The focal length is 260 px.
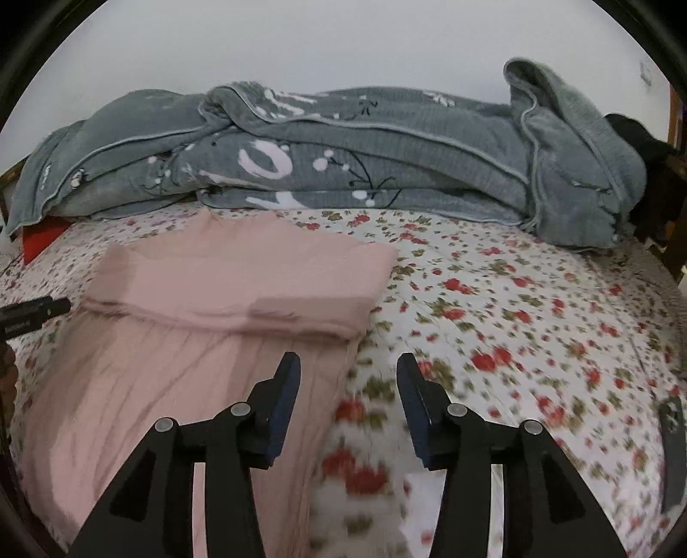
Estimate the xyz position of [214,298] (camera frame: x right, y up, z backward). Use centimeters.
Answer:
(-12.3, -0.5, -22.1)

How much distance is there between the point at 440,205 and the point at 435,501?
39.6cm

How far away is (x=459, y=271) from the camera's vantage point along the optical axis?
11.26 inches

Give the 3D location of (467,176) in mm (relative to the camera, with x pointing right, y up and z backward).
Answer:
(185, 182, -357)

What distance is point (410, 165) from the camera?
14.52 inches

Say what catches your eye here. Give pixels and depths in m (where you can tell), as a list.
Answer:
- pink ribbed garment [241, 279]: 0.244 m
- grey patterned blanket [343, 158]: 0.374 m
- black bar [34, 313]

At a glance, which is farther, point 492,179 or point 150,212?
point 150,212

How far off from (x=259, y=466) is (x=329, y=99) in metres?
0.592

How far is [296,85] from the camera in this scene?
0.545 metres

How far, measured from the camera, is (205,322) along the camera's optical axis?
0.207 m

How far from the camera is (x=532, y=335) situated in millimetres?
215

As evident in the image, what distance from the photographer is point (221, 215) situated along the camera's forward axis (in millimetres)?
409

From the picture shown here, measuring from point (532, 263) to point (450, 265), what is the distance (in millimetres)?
151

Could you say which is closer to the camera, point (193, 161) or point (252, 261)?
point (252, 261)

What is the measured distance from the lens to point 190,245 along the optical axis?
319mm

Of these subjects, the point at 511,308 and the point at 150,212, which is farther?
the point at 150,212

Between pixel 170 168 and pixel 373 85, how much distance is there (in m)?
0.531

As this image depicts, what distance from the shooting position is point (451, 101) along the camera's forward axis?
49.9cm
